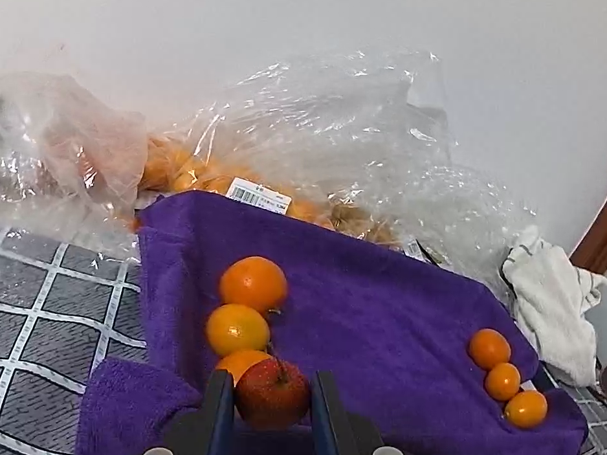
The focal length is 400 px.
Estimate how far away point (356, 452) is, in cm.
8.0
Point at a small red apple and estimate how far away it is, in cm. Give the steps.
Position in the image: (271, 393)
Edge pixels: (256, 363), (288, 427)
Apparent size = √((288 − 256)² + (427 − 363)²) = 72 px
Real size ≈ 2.1 cm
Distance = focal length × real size / apparent size = 400 × 2.1 / 72 = 11.7 cm
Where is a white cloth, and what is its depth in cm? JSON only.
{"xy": [555, 290], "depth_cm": 39.7}
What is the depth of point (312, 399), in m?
0.109
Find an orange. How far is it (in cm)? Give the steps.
Position in the image: (235, 326)
Edge pixels: (206, 333), (266, 323)
Apparent size = √((266 − 206)² + (333 − 323)²) = 61 px
Real size ≈ 3.2 cm
Distance = focal length × real size / apparent size = 400 × 3.2 / 61 = 21.0 cm
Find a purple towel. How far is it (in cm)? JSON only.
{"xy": [386, 320], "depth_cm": 32.4}
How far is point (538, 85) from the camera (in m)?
0.408
